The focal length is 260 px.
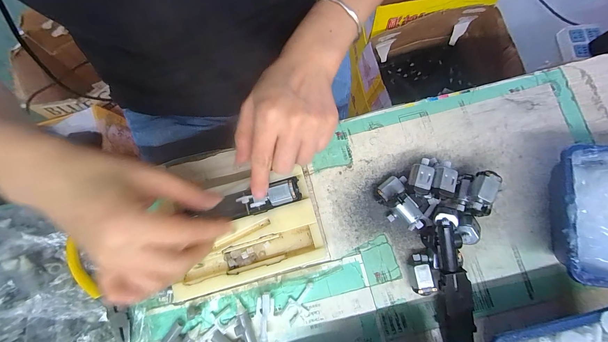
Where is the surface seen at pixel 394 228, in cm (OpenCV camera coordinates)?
(8.7, 5.5, 24.9)

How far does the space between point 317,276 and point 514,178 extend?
0.704ft

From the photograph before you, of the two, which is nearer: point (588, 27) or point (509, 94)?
point (509, 94)

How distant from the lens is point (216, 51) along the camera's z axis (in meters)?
0.258

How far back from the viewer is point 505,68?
1.977ft

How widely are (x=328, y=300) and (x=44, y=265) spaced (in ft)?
0.859

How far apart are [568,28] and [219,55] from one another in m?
0.925

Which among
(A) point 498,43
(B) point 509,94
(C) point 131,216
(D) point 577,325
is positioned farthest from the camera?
(A) point 498,43

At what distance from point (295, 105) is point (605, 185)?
27.2 cm

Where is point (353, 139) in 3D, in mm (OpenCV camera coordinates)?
(51, -32, 264)

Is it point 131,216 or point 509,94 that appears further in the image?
point 509,94

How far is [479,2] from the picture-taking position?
595 millimetres

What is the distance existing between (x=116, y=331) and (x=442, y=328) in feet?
0.955

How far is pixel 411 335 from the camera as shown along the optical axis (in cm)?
23.4

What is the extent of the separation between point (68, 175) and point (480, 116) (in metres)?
0.343

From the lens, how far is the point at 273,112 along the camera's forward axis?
7.66 inches

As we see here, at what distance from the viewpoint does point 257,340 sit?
0.235 m

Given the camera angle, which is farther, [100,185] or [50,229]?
[50,229]

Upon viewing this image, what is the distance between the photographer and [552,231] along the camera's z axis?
0.792 feet

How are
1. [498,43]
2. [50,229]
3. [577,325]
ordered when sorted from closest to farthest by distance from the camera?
[577,325]
[50,229]
[498,43]

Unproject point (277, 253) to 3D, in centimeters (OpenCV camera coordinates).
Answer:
(-2.4, 7.6, 23.8)

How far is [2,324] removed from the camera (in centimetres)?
21.5

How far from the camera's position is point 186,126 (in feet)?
1.167
